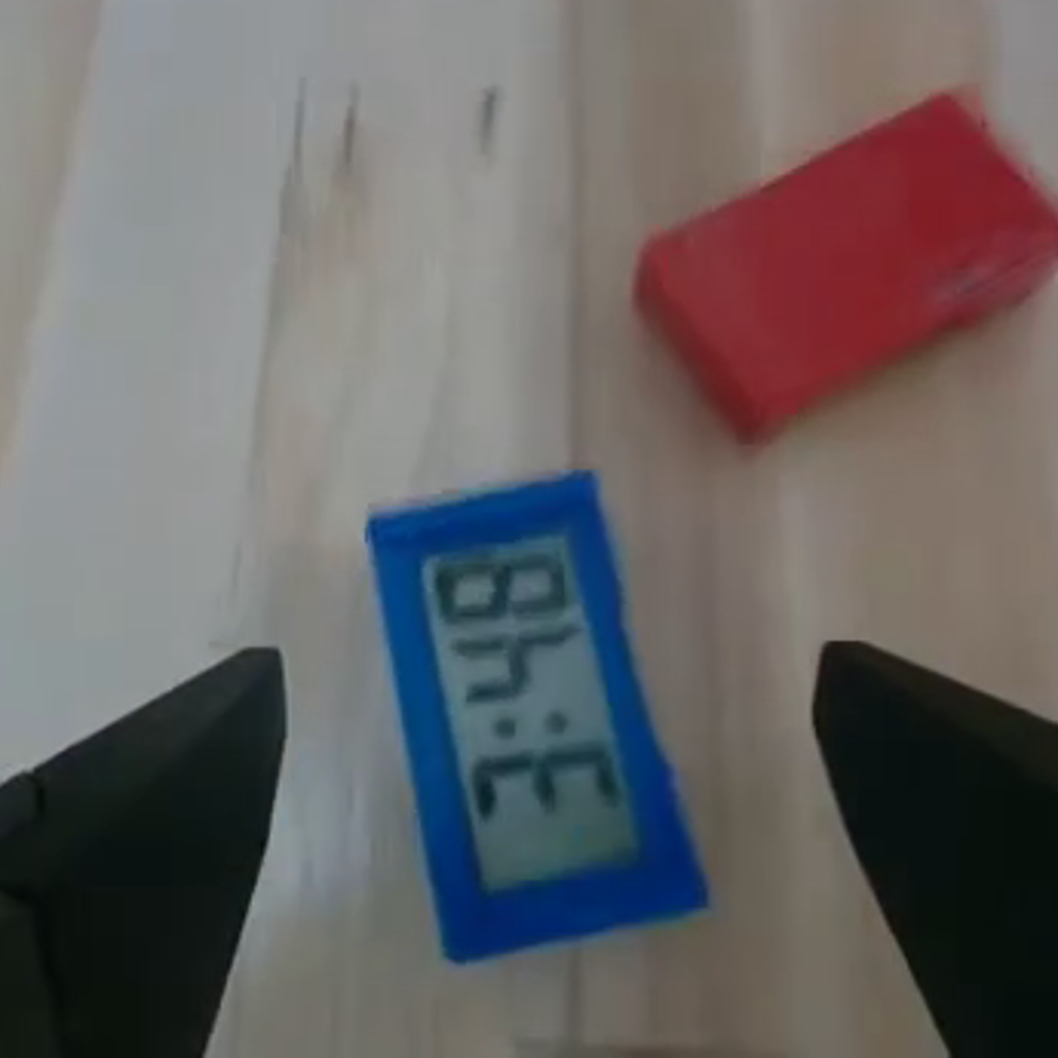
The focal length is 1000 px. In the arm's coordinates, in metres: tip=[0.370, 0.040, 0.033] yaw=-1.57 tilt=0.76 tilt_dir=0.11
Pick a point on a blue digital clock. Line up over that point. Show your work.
Blue digital clock: pixel (529, 709)
Going straight down, the gripper lands at: (569, 740)
Error right in the picture: about -0.006 m
Error up in the picture: about 0.004 m
Picture right, in the arm's axes = (cos(yaw), sin(yaw)) = (cos(-1.57), sin(-1.57)) = (0.001, -1.000)
Picture up, in the arm's axes = (-sin(yaw), cos(yaw)) = (1.000, 0.001)
Move = error right * picture right + error up * picture up = -0.006 * (0.001, -1.000) + 0.004 * (1.000, 0.001) = (0.004, 0.006) m
Target = tip + move = (0.370, 0.040) + (0.004, 0.006) = (0.374, 0.046) m
Distance to move = sqrt(0.004^2 + 0.006^2) = 0.007 m
Lined up to begin with (within 0.02 m)? 0.007 < 0.02, so yes
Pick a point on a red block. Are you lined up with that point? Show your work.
Red block: pixel (857, 256)
Going straight down, the gripper lands at: (569, 740)
Error right in the picture: about 0.047 m
Error up in the picture: about 0.073 m
Picture right, in the arm's axes = (cos(yaw), sin(yaw)) = (cos(-1.57), sin(-1.57)) = (0.001, -1.000)
Picture up, in the arm's axes = (-sin(yaw), cos(yaw)) = (1.000, 0.001)
Move = error right * picture right + error up * picture up = 0.047 * (0.001, -1.000) + 0.073 * (1.000, 0.001) = (0.073, -0.047) m
Target = tip + move = (0.370, 0.040) + (0.073, -0.047) = (0.443, -0.007) m
Distance to move = sqrt(0.073^2 + (-0.047)^2) = 0.087 m
Lined up (within 0.02 m)? 0.087 >= 0.02, so no
